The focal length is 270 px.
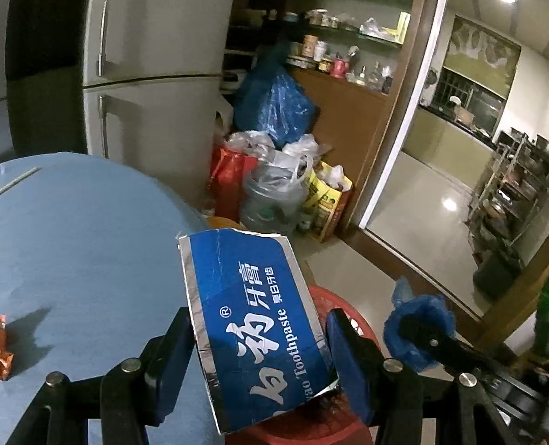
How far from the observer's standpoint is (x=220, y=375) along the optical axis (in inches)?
3.46

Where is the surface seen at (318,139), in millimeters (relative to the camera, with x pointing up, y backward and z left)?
(426, -1331, -226)

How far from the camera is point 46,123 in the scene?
92.6 centimetres

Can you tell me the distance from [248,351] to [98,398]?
59 mm

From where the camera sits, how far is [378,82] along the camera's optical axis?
1.11 meters

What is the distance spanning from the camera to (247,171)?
1.09 m

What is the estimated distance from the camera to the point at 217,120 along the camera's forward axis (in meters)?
1.12

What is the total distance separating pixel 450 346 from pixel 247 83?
141.6cm

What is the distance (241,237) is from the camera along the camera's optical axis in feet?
0.41

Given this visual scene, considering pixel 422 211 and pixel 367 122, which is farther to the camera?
pixel 422 211

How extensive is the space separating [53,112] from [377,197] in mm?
1797

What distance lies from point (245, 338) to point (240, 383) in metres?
0.02

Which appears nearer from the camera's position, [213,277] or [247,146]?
[213,277]

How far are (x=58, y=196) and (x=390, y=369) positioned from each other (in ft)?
1.66

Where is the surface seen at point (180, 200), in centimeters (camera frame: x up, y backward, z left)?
(3.8, -43.4, 15.7)

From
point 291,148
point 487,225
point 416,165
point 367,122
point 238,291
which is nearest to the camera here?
point 238,291

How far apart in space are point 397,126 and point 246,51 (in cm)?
87.8

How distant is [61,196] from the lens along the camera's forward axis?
0.36m

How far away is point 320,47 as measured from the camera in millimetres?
1225

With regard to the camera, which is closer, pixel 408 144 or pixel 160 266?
pixel 160 266

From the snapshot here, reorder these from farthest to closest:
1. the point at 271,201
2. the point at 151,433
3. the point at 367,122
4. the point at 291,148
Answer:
1. the point at 291,148
2. the point at 367,122
3. the point at 271,201
4. the point at 151,433

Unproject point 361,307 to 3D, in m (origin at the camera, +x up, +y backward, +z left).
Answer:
(-0.362, -1.089, -0.381)

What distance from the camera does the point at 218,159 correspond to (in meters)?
1.12
